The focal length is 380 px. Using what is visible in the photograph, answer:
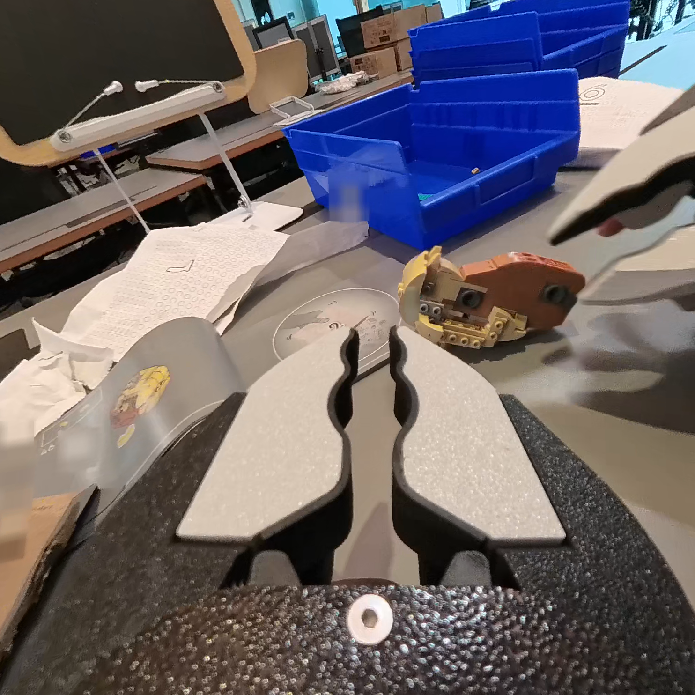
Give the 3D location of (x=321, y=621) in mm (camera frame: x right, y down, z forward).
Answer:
(-3, 35, 48)

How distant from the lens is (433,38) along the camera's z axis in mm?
657

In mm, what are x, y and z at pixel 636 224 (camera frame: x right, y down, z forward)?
(162, -68, 200)

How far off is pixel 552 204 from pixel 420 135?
27.9cm

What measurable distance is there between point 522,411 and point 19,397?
0.390m

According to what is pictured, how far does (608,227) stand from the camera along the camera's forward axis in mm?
202

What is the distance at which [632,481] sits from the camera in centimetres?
15.8

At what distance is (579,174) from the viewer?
1.379ft

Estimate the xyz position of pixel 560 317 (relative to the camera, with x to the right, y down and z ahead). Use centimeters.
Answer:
(13.6, -1.9, 22.8)

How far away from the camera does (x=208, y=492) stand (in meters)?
0.071

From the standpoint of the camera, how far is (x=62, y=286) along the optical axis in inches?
67.94

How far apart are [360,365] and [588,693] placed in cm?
23.0

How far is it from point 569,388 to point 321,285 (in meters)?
0.243

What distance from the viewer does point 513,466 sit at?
7.2 centimetres

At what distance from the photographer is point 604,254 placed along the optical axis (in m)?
0.293

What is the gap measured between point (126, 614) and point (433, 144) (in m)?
0.627

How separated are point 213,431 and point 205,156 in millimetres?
1869

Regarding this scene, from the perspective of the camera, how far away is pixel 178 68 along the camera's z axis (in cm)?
50.7
